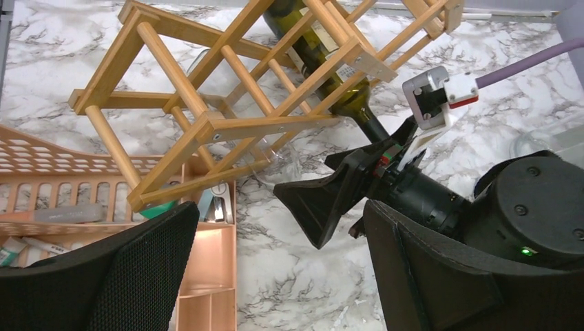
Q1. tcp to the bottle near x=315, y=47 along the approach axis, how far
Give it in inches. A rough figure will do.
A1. roughly 13 in

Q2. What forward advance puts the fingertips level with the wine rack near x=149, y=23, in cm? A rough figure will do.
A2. roughly 17 cm

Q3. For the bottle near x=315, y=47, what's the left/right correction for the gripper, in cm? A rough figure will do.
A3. right 4 cm

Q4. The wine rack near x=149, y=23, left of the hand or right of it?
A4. left

